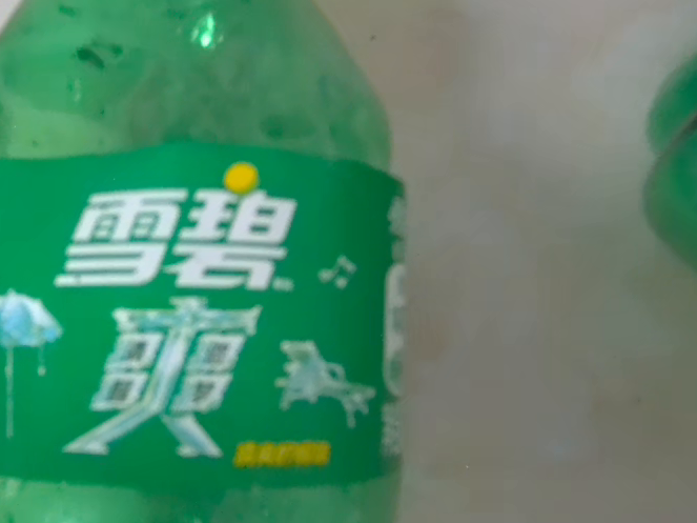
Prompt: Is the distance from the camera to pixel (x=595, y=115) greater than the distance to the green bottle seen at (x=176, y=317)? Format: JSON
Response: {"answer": true}

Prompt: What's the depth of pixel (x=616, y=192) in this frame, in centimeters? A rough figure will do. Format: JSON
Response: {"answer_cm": 13}

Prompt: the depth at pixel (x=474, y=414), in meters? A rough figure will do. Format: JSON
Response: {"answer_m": 0.12}

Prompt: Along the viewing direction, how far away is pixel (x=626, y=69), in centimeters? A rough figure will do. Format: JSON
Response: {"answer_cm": 13}

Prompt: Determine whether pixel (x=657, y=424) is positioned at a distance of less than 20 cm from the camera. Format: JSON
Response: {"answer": true}

